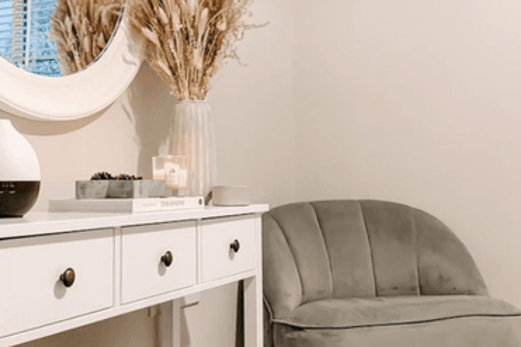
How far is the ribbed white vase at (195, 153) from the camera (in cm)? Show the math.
Endpoints: (190, 100), (194, 196)
Actual size ≈ 25.9 cm
Apparent size = sqrt((194 - 190)^2 + (196 - 100)^2) = 96 px
Focal length ≈ 620 px
Depth = focal length * actual size / apparent size = 620 * 25.9 / 96 = 167.3 cm
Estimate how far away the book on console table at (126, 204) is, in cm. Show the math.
Endpoints: (49, 207), (204, 203)
Actual size ≈ 32.2 cm
Apparent size = sqrt((204 - 49)^2 + (207 - 203)^2) = 155 px
Depth = focal length * actual size / apparent size = 620 * 32.2 / 155 = 128.8 cm
